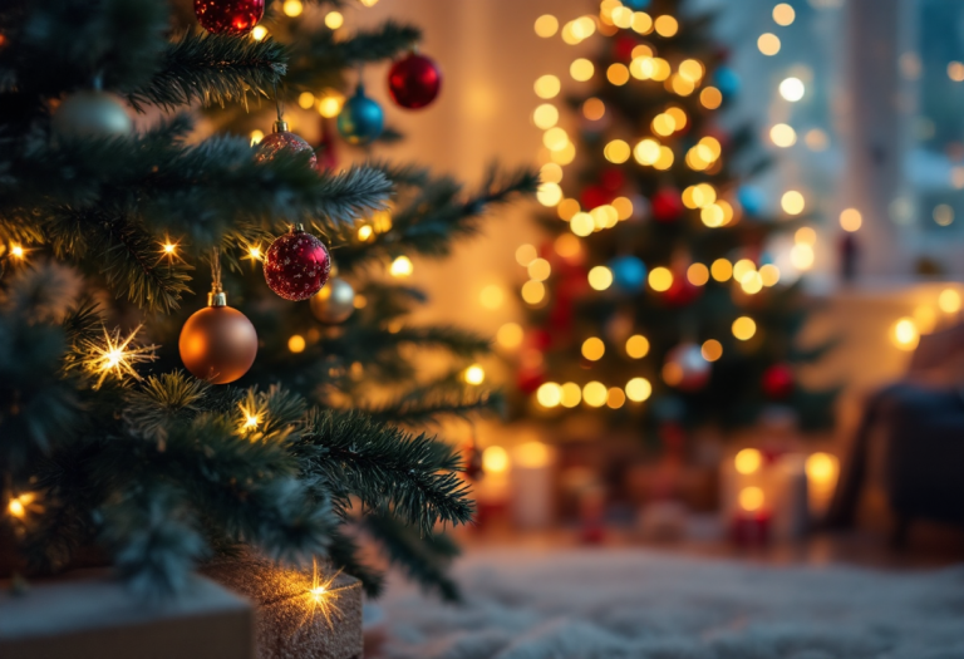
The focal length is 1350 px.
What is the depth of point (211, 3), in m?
1.119
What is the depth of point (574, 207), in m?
2.805
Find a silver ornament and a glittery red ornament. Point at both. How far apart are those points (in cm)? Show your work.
Silver ornament: at (91, 116), depth ~ 100.2 cm
Glittery red ornament: at (296, 265), depth ~ 110.9 cm
Difference in the image plane ~ 17.5 cm
Depth difference = 110.9 - 100.2 = 10.7 cm
Total distance = sqrt(difference in the image plane**2 + depth difference**2) = sqrt(17.5**2 + 10.7**2) = 20.5 cm
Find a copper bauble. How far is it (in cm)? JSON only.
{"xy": [219, 343], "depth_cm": 109.0}
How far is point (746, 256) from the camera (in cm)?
273.5
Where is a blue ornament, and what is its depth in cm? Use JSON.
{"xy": [360, 118], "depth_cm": 148.5}
